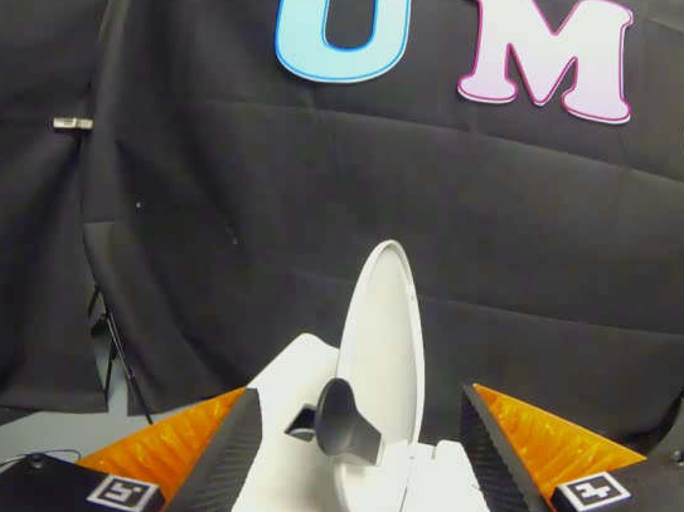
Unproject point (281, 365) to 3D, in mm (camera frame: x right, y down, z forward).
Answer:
(-96, 198, 612)

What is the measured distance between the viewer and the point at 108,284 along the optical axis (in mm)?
1080

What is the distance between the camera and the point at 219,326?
117.9 centimetres

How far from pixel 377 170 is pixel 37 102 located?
90.3 cm

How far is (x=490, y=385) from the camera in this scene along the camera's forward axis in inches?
38.34

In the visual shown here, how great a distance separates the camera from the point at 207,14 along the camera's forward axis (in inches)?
32.31

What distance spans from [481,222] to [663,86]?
1.833 ft

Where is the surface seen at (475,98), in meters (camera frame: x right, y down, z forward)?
(0.270, -0.364, 0.734)

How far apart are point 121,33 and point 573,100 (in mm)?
1159

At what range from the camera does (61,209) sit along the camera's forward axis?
0.931 metres

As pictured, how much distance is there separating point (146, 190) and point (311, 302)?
58.5 centimetres

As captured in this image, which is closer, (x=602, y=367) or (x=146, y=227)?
(x=602, y=367)

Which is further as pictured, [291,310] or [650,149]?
[291,310]

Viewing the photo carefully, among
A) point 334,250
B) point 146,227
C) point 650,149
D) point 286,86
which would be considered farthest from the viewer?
point 146,227

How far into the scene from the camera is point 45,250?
3.040ft

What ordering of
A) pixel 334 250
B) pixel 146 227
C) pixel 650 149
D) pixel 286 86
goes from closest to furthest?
pixel 650 149, pixel 286 86, pixel 334 250, pixel 146 227

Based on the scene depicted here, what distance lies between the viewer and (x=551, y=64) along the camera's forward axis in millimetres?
657

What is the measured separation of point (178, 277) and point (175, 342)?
0.926 feet

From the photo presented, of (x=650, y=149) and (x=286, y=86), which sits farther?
(x=286, y=86)

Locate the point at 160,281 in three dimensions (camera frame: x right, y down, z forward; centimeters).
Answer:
(-56.5, 10.0, 117.5)

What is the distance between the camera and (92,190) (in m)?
0.979

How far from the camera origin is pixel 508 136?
741 mm

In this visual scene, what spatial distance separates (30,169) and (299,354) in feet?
2.863
